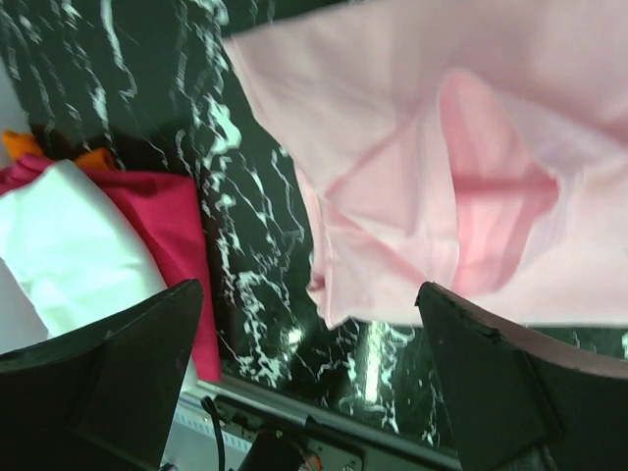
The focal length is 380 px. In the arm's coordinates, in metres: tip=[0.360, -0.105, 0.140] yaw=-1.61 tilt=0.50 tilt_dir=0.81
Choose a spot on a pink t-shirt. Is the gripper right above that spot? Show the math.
Pink t-shirt: pixel (442, 166)
Where the gripper would land: (376, 190)
Gap right in the image ≈ 0.035 m
Gap up in the image ≈ 0.024 m
Image right, in the arm's axes = (cos(yaw), sin(yaw)) = (cos(-1.61), sin(-1.61)) = (-0.039, -0.999)
Image up, in the arm's axes = (-sin(yaw), cos(yaw)) = (0.999, -0.039)
Move = gap right · image right + gap up · image up = 0.035 · (-0.039, -0.999) + 0.024 · (0.999, -0.039) = (0.023, -0.036) m
New position = tip + move = (0.360, -0.105) + (0.023, -0.036) = (0.383, -0.141) m
Distance to move = √(0.023² + (-0.036)²) = 0.043 m
Lined up (within 0.02 m)? 0.043 ≥ 0.02, so no
